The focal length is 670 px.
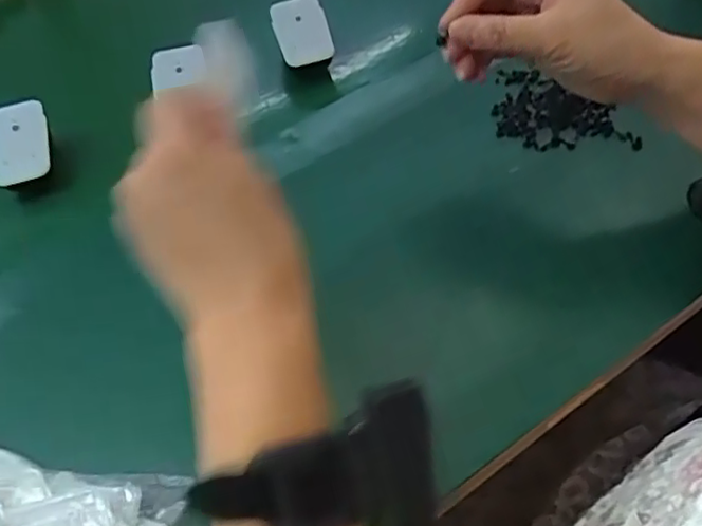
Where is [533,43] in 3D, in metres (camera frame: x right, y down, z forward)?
(0.099, -0.119, 0.368)

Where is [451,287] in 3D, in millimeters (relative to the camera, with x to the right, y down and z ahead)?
(70, 17, 473)

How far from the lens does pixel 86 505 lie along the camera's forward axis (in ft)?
1.074

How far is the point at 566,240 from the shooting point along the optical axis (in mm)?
464

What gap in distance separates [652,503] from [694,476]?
0.025 meters

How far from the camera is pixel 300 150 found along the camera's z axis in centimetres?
52.4

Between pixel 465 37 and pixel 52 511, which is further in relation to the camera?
pixel 465 37

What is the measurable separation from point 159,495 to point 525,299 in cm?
26.8

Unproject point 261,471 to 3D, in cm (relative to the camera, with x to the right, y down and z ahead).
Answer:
(-3.2, 7.6, 24.3)

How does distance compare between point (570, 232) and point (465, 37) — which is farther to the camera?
point (570, 232)

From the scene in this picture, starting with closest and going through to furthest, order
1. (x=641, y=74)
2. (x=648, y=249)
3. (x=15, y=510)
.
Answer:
(x=15, y=510) < (x=641, y=74) < (x=648, y=249)

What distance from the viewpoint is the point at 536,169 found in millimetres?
488

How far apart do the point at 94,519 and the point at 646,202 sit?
1.281ft

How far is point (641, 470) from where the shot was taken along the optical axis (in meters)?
0.406

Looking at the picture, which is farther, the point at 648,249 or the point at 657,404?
the point at 657,404

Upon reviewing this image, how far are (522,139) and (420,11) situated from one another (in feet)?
1.450

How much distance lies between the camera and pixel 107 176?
54.2cm

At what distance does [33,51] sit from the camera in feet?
2.325

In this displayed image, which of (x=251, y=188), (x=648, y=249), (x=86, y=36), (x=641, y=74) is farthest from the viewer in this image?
(x=86, y=36)

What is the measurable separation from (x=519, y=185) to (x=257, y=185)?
0.840 feet

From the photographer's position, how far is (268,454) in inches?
9.70

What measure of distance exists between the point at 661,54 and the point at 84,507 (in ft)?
1.216

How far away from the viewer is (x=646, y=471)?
397 millimetres
